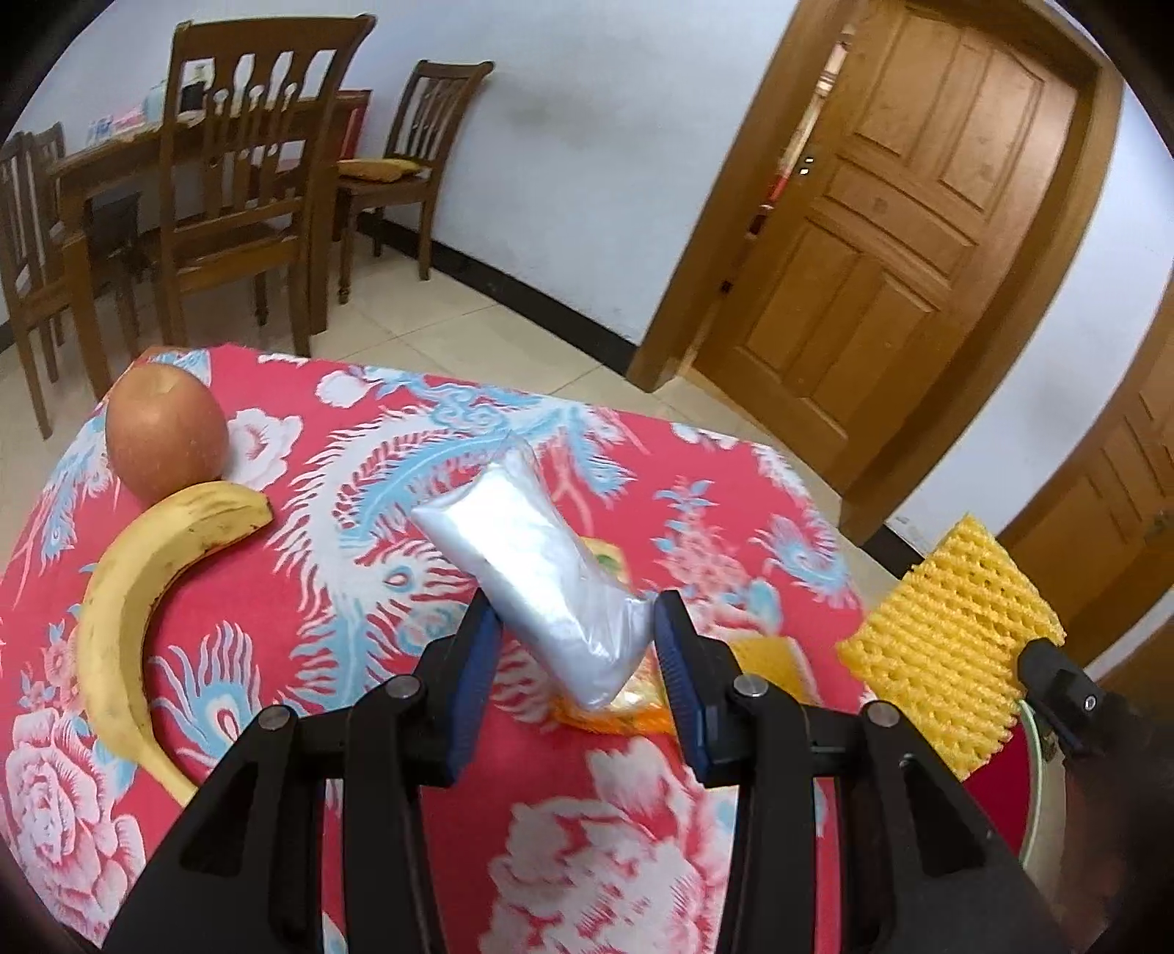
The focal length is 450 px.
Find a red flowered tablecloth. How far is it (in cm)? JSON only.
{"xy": [352, 587], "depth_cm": 18.3}
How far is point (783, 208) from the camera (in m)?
1.220
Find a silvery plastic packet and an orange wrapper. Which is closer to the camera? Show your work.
Silvery plastic packet: pixel (529, 559), depth ≈ 11.0 cm
Orange wrapper: pixel (624, 716), depth ≈ 17.2 cm
Comparison: 11.0 < 17.2
Closer to the camera: silvery plastic packet
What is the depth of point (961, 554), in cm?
12.3
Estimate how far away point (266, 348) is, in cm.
105.3
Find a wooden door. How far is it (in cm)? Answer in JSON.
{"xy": [894, 219], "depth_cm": 97.7}
